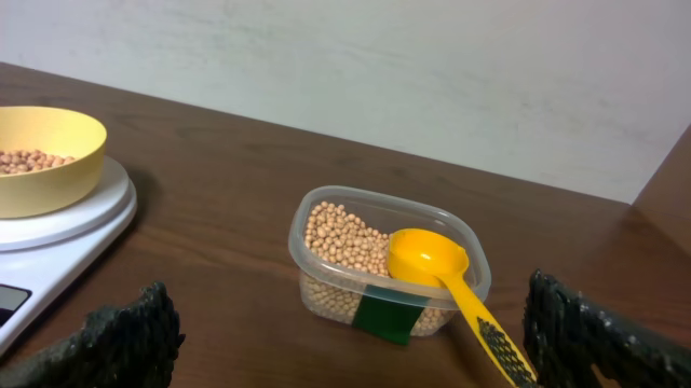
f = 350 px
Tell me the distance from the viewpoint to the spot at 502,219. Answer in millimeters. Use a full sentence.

The estimated depth of the spot at 502,219 from the camera is 503 millimeters.

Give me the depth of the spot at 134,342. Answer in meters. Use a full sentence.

Along the camera's viewing axis, the spot at 134,342 is 0.079 meters out.

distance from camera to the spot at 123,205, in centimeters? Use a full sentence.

The spot at 123,205 has a depth from the camera of 31.5 centimeters.

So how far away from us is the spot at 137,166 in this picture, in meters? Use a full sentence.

From the viewpoint of this photo, the spot at 137,166 is 0.417 meters away.

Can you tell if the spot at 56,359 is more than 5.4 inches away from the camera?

No

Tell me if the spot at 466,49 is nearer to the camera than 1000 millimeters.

Yes

